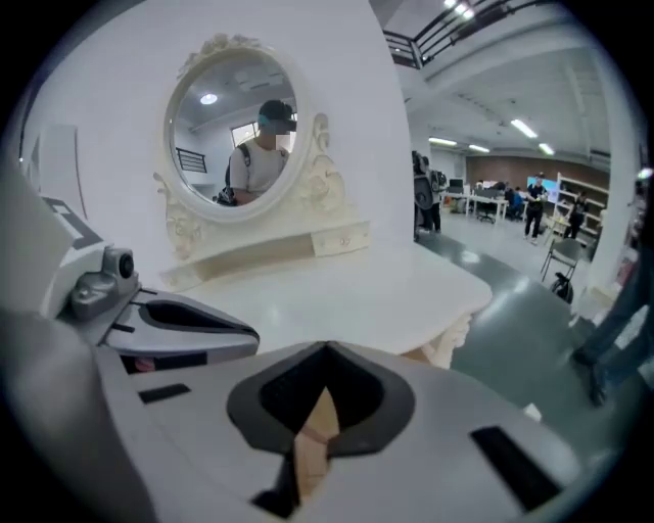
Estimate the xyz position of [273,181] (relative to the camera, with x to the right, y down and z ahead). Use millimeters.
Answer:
(-173, -260, 440)

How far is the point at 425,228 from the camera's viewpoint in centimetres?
279.1

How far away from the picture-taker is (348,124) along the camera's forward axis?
1.269ft

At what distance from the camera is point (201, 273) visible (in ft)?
1.369

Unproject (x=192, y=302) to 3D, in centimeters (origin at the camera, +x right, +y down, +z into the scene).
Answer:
(-11.6, 3.4, 10.5)

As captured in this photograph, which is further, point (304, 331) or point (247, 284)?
point (247, 284)

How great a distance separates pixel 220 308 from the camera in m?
0.289

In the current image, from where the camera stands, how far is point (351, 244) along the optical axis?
1.387ft

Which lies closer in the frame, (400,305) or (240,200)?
(400,305)

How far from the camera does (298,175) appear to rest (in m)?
0.426

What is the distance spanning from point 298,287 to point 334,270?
0.094 meters

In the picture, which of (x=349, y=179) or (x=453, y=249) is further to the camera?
(x=453, y=249)

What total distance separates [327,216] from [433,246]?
247.9 centimetres

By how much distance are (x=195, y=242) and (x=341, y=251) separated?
51.6 cm

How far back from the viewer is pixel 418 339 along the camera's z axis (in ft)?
0.567

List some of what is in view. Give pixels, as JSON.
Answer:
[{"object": "oval mirror", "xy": [232, 132]}]

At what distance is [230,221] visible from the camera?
44.3cm

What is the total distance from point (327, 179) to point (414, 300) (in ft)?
1.350
